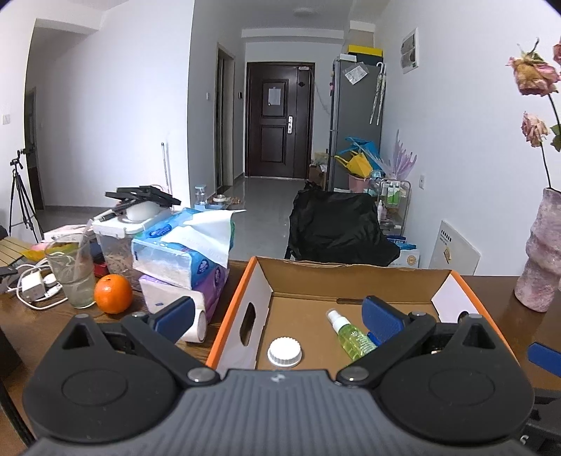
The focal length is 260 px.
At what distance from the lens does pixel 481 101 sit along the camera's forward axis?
0.828 meters

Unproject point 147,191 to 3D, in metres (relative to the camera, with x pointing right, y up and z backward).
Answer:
(-0.203, 0.065, -0.363)

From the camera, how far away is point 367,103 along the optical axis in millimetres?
2488

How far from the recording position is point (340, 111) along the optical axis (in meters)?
2.563

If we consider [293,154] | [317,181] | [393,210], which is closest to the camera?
[393,210]

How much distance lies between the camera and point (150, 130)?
234.8 centimetres

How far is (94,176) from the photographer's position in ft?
8.532

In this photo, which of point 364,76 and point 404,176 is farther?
point 364,76

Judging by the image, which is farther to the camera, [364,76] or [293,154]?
[293,154]

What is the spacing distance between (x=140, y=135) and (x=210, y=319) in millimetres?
2706

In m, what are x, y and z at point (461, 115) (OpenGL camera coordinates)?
(0.964, 0.629, -1.039)

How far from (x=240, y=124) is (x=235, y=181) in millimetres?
976

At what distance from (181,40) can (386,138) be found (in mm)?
2330

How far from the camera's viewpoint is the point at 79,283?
32.7 centimetres

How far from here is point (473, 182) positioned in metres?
0.981

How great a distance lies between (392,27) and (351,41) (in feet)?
3.498

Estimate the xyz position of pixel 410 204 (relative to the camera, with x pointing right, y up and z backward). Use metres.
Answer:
(0.980, 0.220, -1.781)

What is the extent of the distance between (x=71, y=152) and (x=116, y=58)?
1357mm

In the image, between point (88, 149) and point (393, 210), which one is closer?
point (393, 210)

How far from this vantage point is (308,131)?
4.313 metres

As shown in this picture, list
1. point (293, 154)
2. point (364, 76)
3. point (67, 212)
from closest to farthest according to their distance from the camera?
1. point (364, 76)
2. point (67, 212)
3. point (293, 154)

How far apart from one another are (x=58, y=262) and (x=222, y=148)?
3644 millimetres

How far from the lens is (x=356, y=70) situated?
7.684ft
